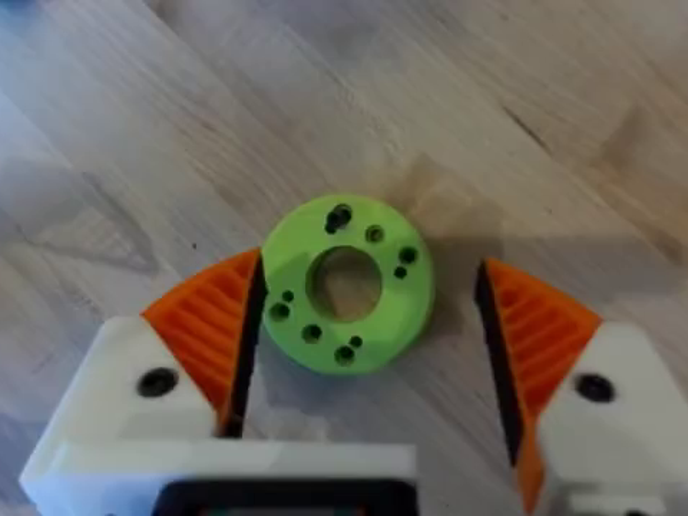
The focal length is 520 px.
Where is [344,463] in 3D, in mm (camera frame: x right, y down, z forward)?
(0, 45, 115)

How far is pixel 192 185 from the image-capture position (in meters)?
0.285

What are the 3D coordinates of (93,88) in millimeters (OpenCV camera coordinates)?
(-137, -94, 292)

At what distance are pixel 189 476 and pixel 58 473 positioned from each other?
32 mm

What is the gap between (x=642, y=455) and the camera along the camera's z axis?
125mm

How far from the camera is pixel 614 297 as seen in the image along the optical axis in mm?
262

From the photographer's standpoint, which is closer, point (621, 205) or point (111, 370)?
point (111, 370)

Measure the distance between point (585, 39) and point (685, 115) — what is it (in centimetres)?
6.4

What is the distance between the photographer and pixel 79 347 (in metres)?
0.291

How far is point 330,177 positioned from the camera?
0.910ft

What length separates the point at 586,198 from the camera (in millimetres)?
263

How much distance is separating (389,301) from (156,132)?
15.6 cm

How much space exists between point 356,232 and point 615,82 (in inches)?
6.09

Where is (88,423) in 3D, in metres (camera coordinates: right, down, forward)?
(-0.065, 0.042, 0.137)

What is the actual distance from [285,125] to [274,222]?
53 mm

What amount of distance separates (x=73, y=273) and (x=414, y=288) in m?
0.186

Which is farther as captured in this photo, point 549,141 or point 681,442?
point 549,141

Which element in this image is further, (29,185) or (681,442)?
(29,185)

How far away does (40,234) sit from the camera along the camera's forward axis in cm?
29.4

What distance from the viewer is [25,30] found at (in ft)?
0.975

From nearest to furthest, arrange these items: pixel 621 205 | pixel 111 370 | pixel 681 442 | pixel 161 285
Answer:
1. pixel 681 442
2. pixel 111 370
3. pixel 621 205
4. pixel 161 285

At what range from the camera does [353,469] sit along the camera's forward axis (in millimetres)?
113

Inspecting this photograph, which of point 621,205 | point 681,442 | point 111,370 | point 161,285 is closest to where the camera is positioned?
point 681,442
